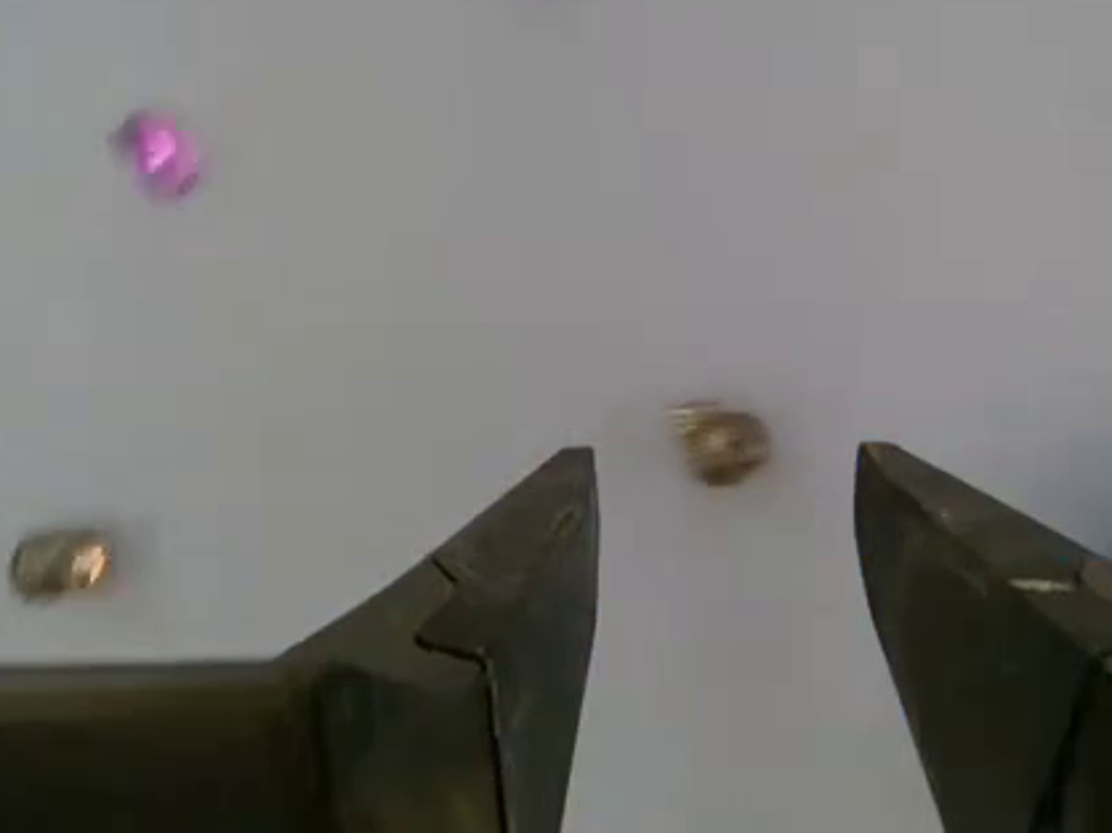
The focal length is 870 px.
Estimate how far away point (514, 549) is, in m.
0.076
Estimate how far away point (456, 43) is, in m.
0.231
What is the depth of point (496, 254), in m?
0.230
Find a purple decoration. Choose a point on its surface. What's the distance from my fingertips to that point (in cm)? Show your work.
Where the fingertips would meet: pixel (721, 498), depth ≈ 10.9 cm
Purple decoration: pixel (150, 139), depth ≈ 23.2 cm
Forward = object depth − fingertip depth = 23.2 − 10.9 = 12.3 cm
Right of the fingertips ≈ -14.2 cm
Down from the fingertips ≈ -7.6 cm
Straight-line distance = √(forward² + right² + down²) = √(12.3² + (-14.2)² + (-7.6)²) = 20.3 cm
